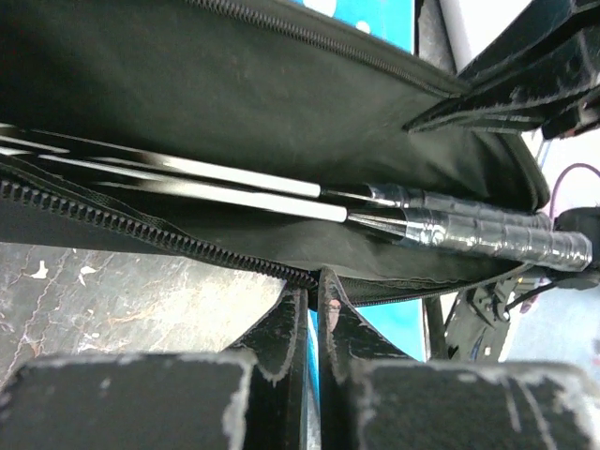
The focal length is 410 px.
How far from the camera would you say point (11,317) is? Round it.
24 cm
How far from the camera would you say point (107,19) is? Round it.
16 cm
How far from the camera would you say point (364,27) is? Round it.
40 cm
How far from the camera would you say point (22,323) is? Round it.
25 cm
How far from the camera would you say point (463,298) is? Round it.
49 cm
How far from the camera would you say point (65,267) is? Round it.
26 cm
